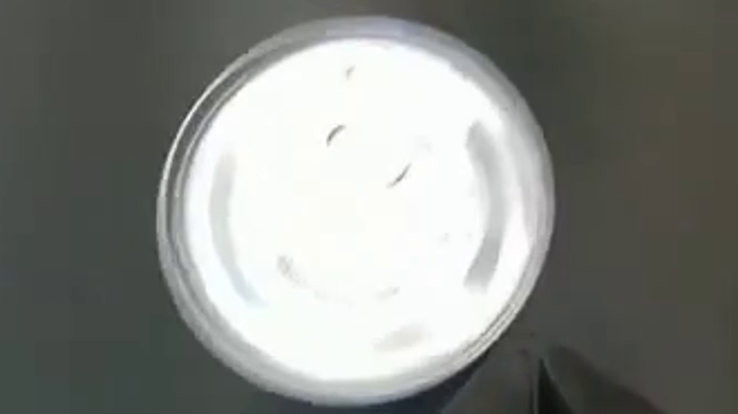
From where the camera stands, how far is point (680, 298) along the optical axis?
0.591ft

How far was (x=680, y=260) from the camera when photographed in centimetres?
18.3

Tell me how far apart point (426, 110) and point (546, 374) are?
0.279 feet

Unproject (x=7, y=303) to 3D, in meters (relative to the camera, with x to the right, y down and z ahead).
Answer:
(-0.090, 0.025, 0.195)

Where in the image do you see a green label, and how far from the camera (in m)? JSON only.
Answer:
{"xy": [356, 207], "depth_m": 0.160}

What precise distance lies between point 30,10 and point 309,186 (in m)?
0.107

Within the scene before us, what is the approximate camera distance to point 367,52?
0.547ft

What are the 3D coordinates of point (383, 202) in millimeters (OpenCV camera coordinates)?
(4, -1, 160)

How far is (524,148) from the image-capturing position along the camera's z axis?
0.158 m

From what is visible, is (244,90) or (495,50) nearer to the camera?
(244,90)

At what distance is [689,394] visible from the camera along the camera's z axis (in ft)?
0.571

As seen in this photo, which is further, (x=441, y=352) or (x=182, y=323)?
(x=182, y=323)

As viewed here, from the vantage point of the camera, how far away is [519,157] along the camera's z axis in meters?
0.158

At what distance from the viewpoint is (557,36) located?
7.88 inches

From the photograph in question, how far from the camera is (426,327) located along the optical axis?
152mm

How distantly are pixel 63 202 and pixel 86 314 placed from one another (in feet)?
0.099

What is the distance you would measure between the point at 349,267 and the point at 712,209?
0.101 metres
